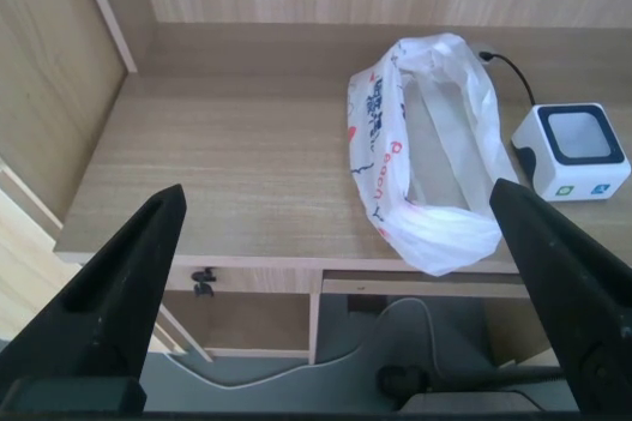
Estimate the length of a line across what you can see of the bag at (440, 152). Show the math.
Physical size ≈ 18.4 cm
Endpoints: (353, 175), (499, 137)
Size in the image = √((499 - 353)² + (175 - 137)²) = 151 px
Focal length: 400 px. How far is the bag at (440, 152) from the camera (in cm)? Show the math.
Depth = focal length × physical size / size in the image = 400 × 18.4 / 151 = 48.7 cm
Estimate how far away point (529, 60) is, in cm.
63.7
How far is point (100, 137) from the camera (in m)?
0.57
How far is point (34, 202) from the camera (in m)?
0.47
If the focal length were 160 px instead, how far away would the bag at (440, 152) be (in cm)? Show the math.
Depth = focal length × physical size / size in the image = 160 × 18.4 / 151 = 19.5 cm
